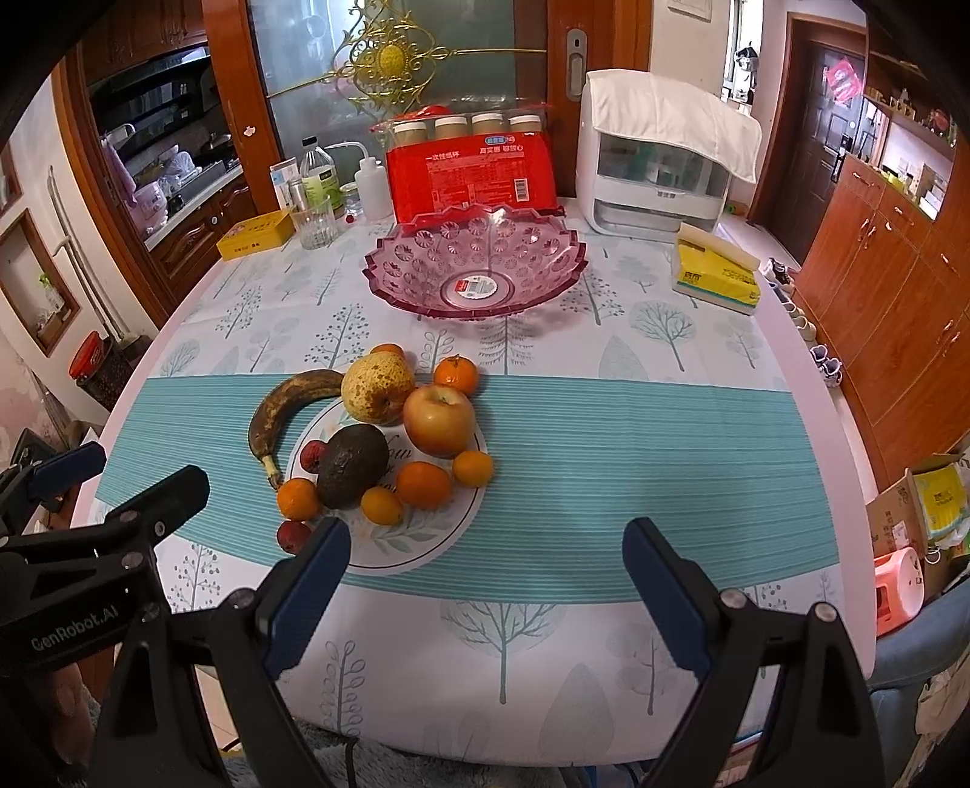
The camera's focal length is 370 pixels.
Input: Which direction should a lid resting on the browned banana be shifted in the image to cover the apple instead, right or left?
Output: Right.
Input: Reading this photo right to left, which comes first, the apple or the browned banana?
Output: The apple.
